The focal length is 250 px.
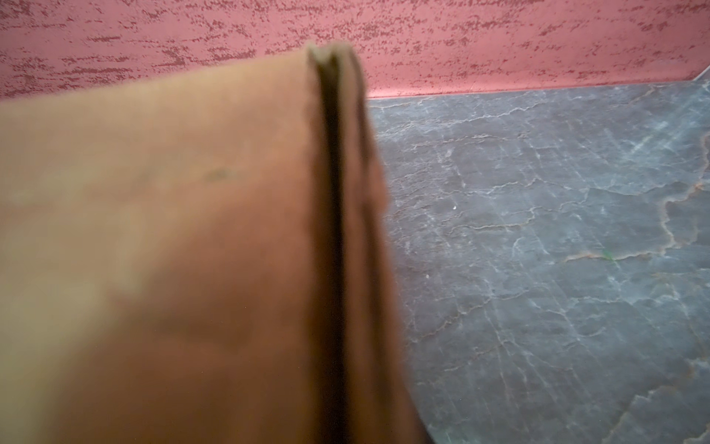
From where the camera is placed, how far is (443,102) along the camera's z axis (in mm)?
277

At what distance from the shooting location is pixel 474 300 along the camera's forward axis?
169 millimetres

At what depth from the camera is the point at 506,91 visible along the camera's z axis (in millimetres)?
276

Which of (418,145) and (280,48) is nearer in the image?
(418,145)

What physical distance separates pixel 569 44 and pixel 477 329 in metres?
0.306

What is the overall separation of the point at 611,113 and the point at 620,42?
3.25 inches

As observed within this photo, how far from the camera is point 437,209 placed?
0.208 metres

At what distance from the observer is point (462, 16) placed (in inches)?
9.69

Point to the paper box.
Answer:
[173,230]

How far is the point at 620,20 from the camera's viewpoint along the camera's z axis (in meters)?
0.249

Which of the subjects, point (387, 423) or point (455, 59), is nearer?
point (387, 423)

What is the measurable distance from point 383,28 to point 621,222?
0.262 meters

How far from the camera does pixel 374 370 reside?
0.447ft

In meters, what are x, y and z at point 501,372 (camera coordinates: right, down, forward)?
(0.090, 0.086, 0.148)

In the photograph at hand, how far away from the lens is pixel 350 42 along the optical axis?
0.876 ft

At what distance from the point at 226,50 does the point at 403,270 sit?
28.8 cm

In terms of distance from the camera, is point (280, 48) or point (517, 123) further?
point (280, 48)

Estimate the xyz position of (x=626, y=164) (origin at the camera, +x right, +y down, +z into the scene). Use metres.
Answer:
(0.243, -0.043, 0.217)
